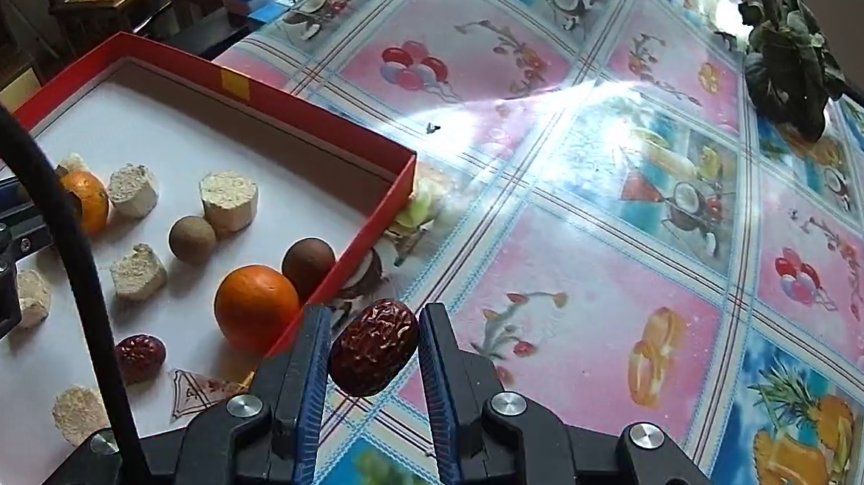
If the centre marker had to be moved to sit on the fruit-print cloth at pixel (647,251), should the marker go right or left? right
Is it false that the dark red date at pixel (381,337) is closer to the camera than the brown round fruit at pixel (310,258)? no
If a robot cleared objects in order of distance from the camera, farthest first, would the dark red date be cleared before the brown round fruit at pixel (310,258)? no
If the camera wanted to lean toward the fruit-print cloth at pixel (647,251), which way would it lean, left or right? right
